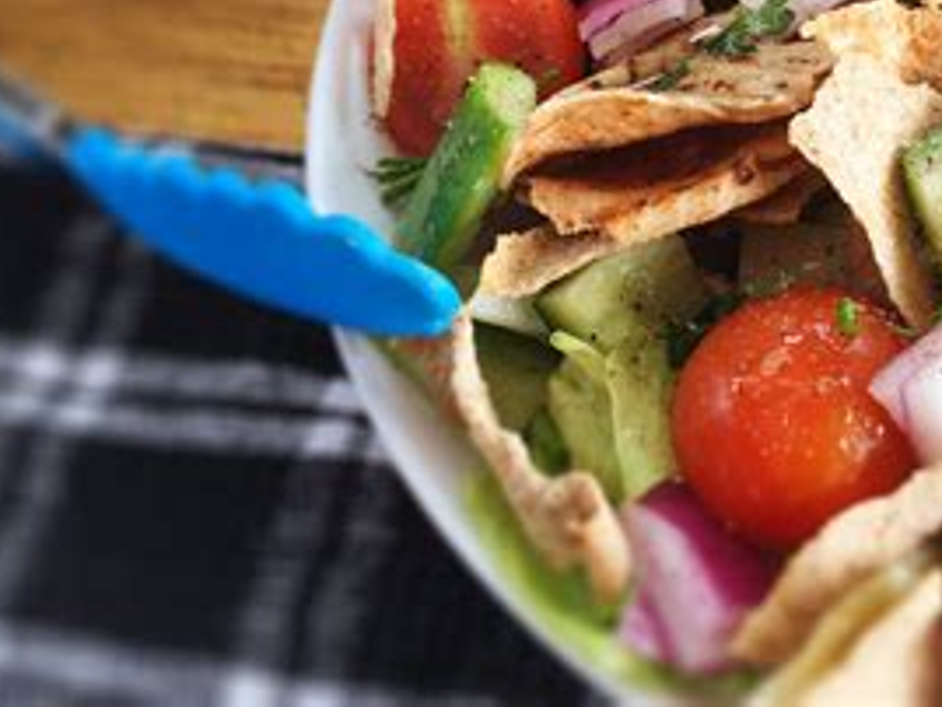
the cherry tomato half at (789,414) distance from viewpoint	289 millimetres
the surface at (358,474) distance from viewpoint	354 millimetres
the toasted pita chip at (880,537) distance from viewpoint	275 millimetres
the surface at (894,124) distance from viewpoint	293 millimetres
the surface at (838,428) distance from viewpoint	289 millimetres
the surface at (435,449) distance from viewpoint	305 millimetres
